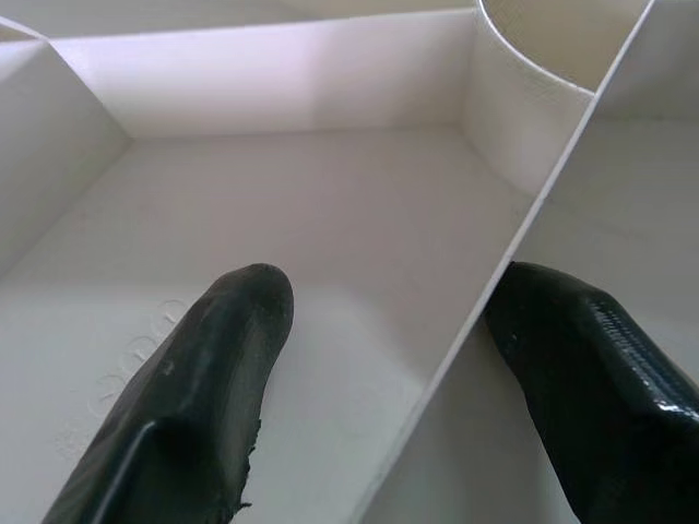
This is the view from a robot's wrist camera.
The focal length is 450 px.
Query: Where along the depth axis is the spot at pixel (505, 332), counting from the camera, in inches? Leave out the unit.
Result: 3.5
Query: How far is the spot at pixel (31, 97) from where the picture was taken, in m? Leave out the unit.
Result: 0.146
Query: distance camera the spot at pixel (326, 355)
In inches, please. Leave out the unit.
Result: 3.9
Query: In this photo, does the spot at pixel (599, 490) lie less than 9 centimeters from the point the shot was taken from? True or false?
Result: True.
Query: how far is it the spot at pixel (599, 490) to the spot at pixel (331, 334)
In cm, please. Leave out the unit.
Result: 5.9
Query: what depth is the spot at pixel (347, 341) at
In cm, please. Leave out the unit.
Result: 10.1
